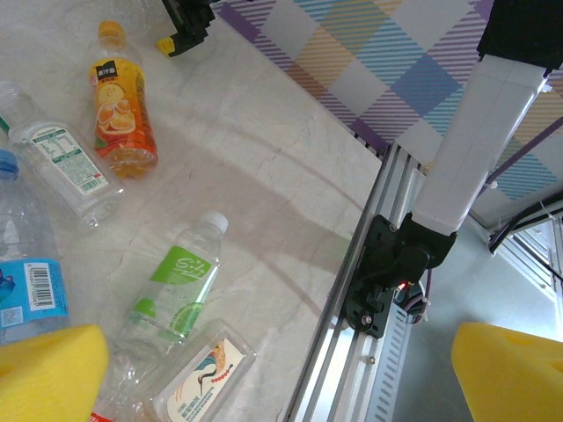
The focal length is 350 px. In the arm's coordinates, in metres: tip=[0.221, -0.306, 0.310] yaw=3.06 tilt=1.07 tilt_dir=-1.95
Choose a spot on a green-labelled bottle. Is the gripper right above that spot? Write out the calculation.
Green-labelled bottle: pixel (175, 282)
Spot straight below the gripper: (130, 395)
Offset right in the image ≈ 0.018 m
Offset up in the image ≈ 0.092 m
Image right, in the arm's axes = (cos(yaw), sin(yaw)) = (cos(3.06), sin(3.06)) = (-0.997, 0.082)
Image up, in the arm's axes = (-sin(yaw), cos(yaw)) = (-0.082, -0.997)
Move = offset right × image right + offset up × image up = 0.018 × (-0.997, 0.082) + 0.092 × (-0.082, -0.997) = (-0.025, -0.090) m
New position = tip + move = (0.221, -0.306) + (-0.025, -0.090) = (0.196, -0.396) m
Length of the move = √((-0.025)² + (-0.090)²) = 0.093 m
Lined up (within 0.02 m)? 0.093 ≥ 0.02, so no
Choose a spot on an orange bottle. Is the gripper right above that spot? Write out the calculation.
Orange bottle: pixel (123, 113)
Spot straight below the gripper: (130, 395)
Offset right in the image ≈ -0.065 m
Offset up in the image ≈ 0.260 m
Image right, in the arm's axes = (cos(yaw), sin(yaw)) = (cos(3.06), sin(3.06)) = (-0.997, 0.082)
Image up, in the arm's axes = (-sin(yaw), cos(yaw)) = (-0.082, -0.997)
Move = offset right × image right + offset up × image up = -0.065 × (-0.997, 0.082) + 0.260 × (-0.082, -0.997) = (0.043, -0.265) m
New position = tip + move = (0.221, -0.306) + (0.043, -0.265) = (0.264, -0.571) m
Length of the move = √(0.043² + (-0.265)²) = 0.268 m
Lined up (within 0.02 m)? 0.268 ≥ 0.02, so no
